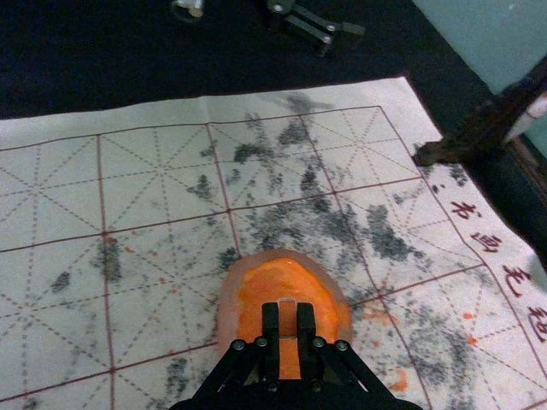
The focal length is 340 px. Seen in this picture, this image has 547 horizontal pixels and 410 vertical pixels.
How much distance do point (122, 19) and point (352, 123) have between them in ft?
0.96

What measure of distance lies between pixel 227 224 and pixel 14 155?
191 millimetres

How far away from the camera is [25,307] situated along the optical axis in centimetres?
22.4

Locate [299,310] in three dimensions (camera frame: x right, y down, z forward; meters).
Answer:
(0.013, 0.047, 0.151)

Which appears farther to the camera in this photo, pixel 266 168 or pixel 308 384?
pixel 266 168

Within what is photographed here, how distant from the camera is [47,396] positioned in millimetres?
202

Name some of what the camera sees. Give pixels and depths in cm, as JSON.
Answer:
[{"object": "block", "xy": [288, 317], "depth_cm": 15.3}]

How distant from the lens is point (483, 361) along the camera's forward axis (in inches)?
9.53

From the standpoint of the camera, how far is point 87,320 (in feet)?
0.74

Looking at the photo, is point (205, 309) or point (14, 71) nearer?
point (205, 309)

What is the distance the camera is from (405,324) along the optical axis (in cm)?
24.9

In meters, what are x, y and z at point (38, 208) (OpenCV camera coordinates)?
(-0.182, 0.003, 0.261)

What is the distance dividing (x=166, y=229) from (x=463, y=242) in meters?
0.26

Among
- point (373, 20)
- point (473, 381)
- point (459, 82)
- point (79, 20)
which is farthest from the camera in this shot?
point (373, 20)

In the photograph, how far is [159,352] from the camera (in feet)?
0.73

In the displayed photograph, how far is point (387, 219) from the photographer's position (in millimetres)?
300

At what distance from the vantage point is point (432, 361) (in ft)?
0.78

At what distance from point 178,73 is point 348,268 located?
26.5 cm
